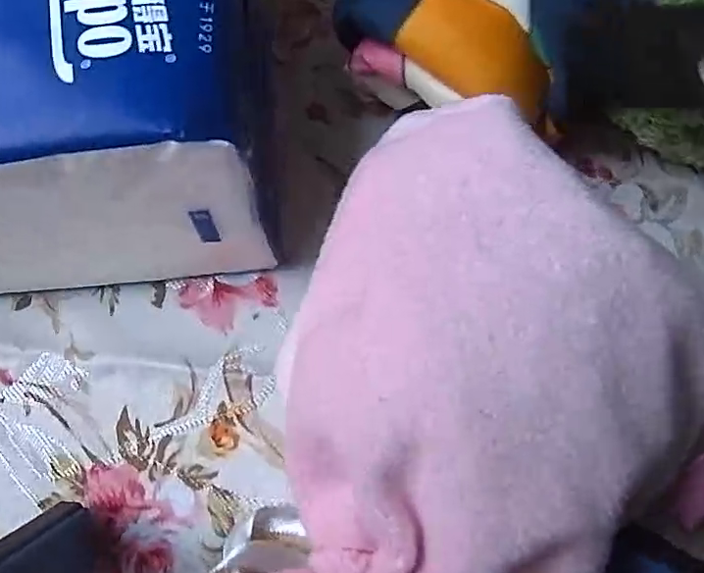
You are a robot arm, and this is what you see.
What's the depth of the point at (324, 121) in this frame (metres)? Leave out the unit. 0.174
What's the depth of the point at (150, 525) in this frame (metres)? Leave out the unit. 0.141
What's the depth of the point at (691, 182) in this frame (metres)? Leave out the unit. 0.171
